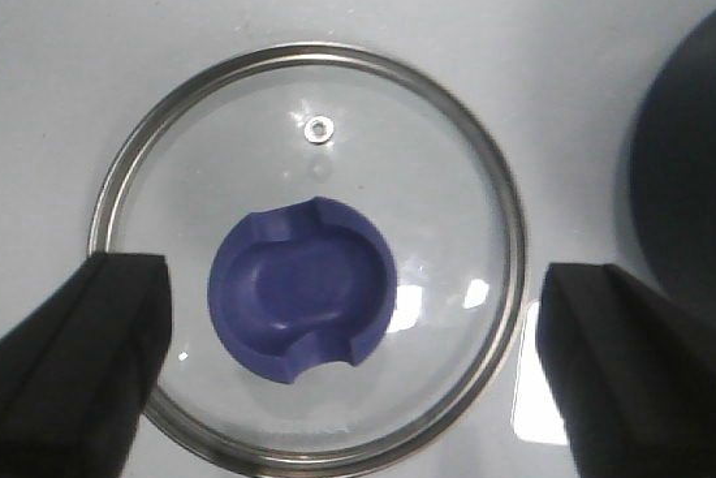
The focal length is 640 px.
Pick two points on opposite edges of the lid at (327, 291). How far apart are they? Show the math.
Real span ≈ 17.5 cm
Edges: (244, 54), (387, 462)
Apparent span = √((387 - 244)² + (462 - 54)²) = 432 px
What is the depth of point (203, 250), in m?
0.262
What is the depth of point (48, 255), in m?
0.260
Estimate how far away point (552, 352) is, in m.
0.101
